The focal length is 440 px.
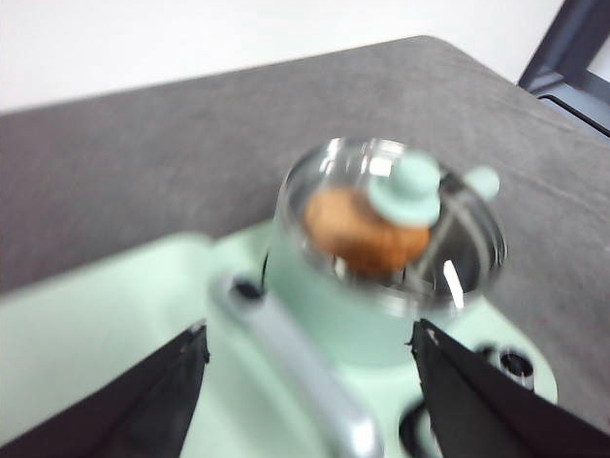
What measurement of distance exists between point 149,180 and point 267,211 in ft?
0.42

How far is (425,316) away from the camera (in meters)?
0.26

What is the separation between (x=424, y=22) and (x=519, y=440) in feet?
3.16

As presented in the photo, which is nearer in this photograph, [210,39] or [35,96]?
[35,96]

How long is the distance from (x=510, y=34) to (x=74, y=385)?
1.30 m

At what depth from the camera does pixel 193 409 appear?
0.11 m

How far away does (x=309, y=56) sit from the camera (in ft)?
2.45

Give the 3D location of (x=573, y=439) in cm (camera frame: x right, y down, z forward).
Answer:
(4.2, 3.3, 6.8)

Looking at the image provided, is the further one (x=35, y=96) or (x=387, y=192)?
(x=35, y=96)

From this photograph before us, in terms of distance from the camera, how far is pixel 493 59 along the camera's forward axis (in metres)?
1.21

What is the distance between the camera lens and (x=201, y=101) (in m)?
0.59

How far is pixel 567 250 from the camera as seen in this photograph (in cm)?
54.6

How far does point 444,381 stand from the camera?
0.10 metres

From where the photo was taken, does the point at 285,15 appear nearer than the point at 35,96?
No

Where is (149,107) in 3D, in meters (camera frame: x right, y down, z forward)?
(-0.195, -0.153, 0.560)

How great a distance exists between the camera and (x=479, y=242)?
322mm

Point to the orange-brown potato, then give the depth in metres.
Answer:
(356, 230), 0.302 metres

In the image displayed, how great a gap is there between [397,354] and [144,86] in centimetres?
48.3
